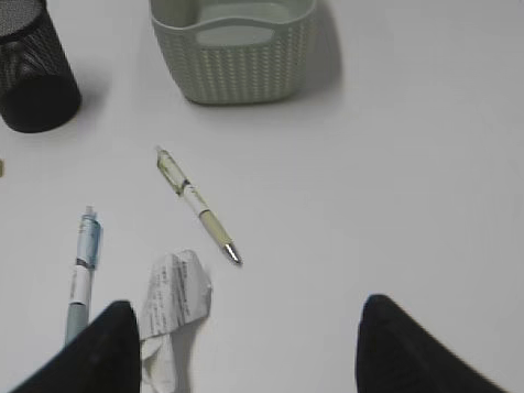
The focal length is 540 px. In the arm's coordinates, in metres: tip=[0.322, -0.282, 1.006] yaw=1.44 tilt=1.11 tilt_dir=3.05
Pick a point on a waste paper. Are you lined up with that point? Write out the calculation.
Waste paper: pixel (173, 318)
Where the gripper would land if it went straight down: below the picture
Gap right in the picture: about -0.063 m
Gap up in the picture: about 0.119 m
Picture right, in the arm's axes = (cos(yaw), sin(yaw)) = (cos(1.44), sin(1.44)) = (0.130, 0.991)
Picture up, in the arm's axes = (-sin(yaw), cos(yaw)) = (-0.991, 0.130)
Move = gap right * picture right + gap up * picture up = -0.063 * (0.130, 0.991) + 0.119 * (-0.991, 0.130) = (-0.126, -0.047) m
Goal = tip + move = (0.322, -0.282) + (-0.126, -0.047) = (0.196, -0.329) m
Length of the move = sqrt((-0.126)^2 + (-0.047)^2) = 0.134 m
Lined up (within 0.02 m)? 0.134 >= 0.02, so no
